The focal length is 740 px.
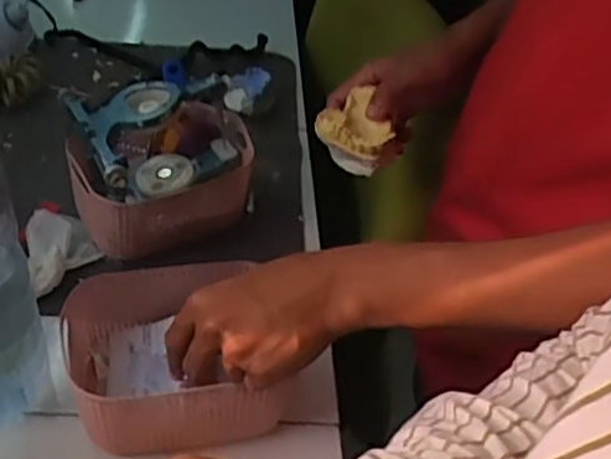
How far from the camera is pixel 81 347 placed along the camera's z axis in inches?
22.82

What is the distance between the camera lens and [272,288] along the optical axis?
1.538ft

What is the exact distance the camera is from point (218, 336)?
0.460 metres

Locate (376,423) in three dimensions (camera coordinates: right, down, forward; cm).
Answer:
(8.7, 24.1, 94.7)

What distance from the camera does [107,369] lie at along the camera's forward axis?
0.579 metres

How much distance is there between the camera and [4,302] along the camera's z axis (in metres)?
0.479

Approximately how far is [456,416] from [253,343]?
16.6 cm

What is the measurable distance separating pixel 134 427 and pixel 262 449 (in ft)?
0.359

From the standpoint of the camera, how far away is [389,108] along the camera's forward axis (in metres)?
0.638

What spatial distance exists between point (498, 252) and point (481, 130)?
0.147m

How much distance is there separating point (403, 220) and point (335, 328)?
0.320 m

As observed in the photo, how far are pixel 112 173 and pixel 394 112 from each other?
257 mm

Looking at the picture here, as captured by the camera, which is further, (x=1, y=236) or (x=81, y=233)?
(x=81, y=233)

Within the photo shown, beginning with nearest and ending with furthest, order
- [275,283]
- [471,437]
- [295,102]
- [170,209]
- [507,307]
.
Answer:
[471,437] < [507,307] < [275,283] < [170,209] < [295,102]

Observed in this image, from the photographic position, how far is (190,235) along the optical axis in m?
0.684

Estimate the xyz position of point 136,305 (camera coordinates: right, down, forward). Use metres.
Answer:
(-0.134, 0.061, 0.584)

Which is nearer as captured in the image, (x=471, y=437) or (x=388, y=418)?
(x=471, y=437)

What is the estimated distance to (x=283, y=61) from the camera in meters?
1.004

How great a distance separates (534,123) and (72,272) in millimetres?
408

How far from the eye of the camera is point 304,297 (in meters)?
0.462

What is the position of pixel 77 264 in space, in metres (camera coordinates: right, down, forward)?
(-0.209, 0.033, 0.667)

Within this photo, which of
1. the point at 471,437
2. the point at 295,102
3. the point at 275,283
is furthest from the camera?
the point at 295,102

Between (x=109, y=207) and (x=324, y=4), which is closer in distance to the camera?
(x=109, y=207)
